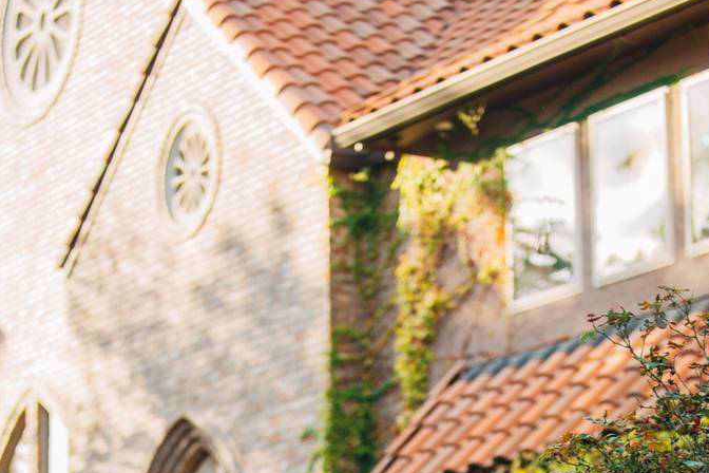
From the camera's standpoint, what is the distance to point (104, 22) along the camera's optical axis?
19.2 meters

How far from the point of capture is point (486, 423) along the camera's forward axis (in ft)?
45.7

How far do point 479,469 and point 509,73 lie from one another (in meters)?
2.91

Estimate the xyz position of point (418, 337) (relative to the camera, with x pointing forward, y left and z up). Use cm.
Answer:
(1524, -50, -79)

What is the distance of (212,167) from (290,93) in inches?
51.2

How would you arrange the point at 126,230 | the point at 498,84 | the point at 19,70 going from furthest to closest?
the point at 19,70, the point at 126,230, the point at 498,84

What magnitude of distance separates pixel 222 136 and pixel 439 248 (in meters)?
2.51

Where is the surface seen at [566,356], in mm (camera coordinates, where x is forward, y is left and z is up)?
(14059, -1532, -867)

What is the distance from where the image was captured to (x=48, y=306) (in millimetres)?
18977

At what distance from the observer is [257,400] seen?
16002mm

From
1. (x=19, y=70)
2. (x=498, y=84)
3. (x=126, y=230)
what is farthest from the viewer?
(x=19, y=70)

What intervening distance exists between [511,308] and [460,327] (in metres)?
0.53

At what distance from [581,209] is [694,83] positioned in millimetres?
1388

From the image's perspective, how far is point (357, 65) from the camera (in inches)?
649

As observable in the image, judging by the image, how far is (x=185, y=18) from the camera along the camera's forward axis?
17538mm

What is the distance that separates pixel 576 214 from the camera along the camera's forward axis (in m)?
14.6

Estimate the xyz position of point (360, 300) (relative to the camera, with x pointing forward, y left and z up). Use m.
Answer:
(15.65, -0.05, -0.51)

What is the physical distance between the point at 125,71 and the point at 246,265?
3422 mm

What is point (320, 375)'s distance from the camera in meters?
15.4

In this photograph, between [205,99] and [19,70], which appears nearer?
[205,99]

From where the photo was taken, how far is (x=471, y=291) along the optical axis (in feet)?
49.6

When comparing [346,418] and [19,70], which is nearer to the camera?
[346,418]
